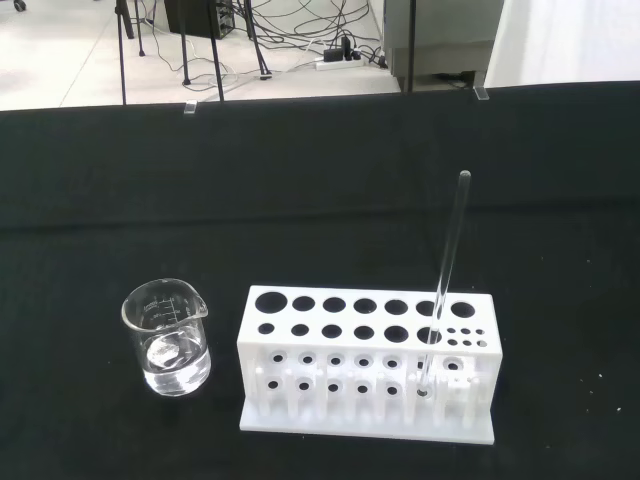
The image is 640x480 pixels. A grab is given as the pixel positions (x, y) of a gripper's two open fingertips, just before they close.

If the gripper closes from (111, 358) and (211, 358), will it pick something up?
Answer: No

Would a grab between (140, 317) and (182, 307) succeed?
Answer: No

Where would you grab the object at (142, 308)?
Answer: [[117, 339], [214, 309]]

